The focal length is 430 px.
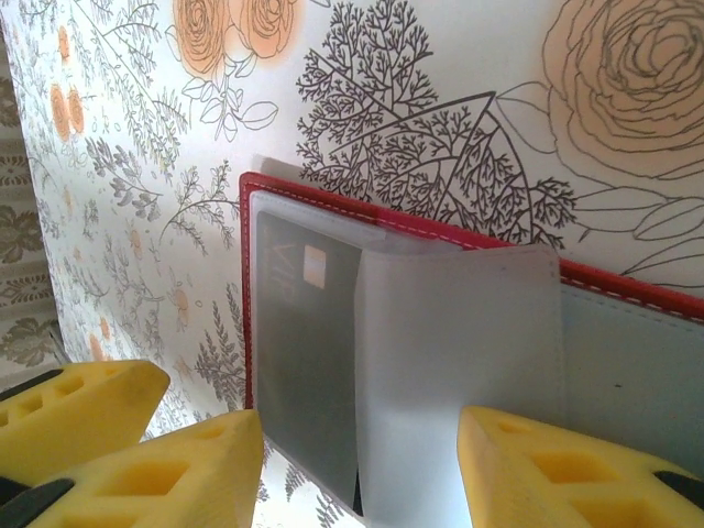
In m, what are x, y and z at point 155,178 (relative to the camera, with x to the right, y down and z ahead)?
(-0.098, -0.042, 0.209)

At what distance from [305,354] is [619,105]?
0.102 meters

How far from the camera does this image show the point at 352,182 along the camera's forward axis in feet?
0.385

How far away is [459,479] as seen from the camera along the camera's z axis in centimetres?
10.0

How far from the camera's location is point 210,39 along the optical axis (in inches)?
5.92

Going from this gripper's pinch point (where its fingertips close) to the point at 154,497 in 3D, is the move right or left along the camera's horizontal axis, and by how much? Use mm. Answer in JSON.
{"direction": "left", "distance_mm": 29}

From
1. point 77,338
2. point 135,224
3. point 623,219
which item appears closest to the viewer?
point 623,219

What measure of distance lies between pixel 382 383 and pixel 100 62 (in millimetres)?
234

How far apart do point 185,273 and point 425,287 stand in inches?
5.93

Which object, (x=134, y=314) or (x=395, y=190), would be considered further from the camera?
(x=134, y=314)

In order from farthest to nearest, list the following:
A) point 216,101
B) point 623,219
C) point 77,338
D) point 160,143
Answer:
point 77,338 → point 160,143 → point 216,101 → point 623,219

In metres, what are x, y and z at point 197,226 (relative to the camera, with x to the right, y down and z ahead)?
(-0.069, -0.016, 0.188)

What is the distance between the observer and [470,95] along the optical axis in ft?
0.290

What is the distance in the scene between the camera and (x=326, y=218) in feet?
0.381

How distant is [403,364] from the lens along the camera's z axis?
0.098 m

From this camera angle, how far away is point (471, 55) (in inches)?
3.41

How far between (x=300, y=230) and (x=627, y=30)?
0.278 feet

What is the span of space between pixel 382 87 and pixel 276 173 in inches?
1.99

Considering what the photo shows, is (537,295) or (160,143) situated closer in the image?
(537,295)

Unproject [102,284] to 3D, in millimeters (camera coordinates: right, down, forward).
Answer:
(-188, 15, 318)

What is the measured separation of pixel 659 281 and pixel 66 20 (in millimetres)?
322

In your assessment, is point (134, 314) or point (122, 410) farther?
point (134, 314)

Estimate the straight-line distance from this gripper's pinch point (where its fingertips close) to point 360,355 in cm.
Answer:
2.0

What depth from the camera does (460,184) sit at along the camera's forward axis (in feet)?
0.311

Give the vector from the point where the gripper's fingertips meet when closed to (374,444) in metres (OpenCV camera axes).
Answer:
(0.004, 0.010, 0.015)

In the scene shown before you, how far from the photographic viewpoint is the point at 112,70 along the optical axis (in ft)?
0.720

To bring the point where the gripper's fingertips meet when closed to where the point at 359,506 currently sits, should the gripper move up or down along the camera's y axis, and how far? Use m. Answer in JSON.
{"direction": "down", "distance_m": 0.039}
